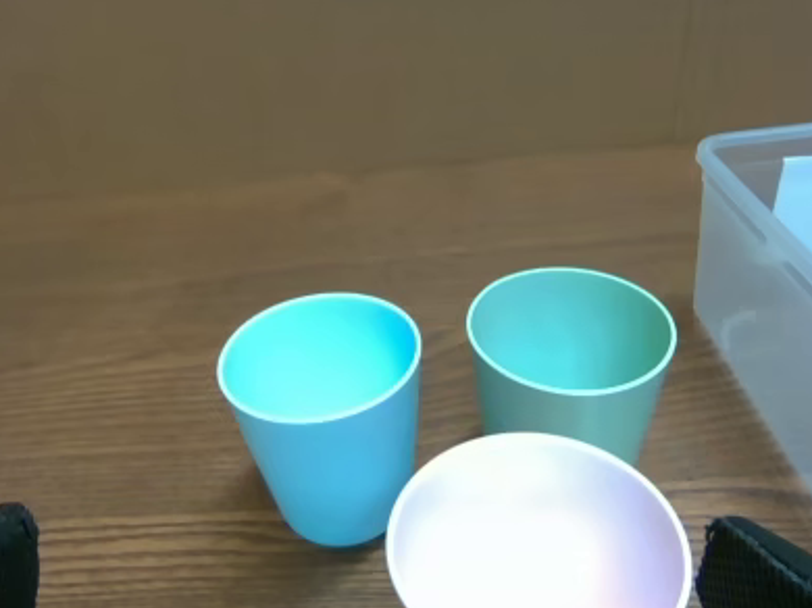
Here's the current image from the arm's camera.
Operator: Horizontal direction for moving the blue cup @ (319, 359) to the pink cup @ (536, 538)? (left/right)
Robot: Right
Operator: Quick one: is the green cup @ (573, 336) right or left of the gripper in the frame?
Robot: Right
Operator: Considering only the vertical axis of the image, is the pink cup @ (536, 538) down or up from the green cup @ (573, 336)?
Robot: Down
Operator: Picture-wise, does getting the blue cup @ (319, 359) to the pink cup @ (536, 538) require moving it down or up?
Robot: Down
